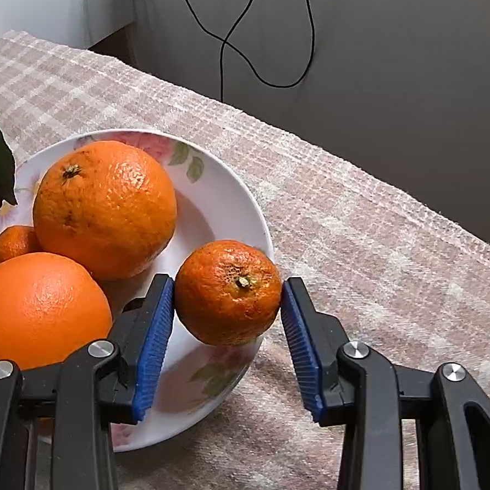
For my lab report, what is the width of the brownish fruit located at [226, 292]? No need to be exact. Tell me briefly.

That'd be about 4 centimetres.

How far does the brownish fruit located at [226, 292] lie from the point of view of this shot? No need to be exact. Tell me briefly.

Roughly 11 centimetres.

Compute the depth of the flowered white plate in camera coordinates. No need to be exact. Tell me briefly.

Looks like 18 centimetres.

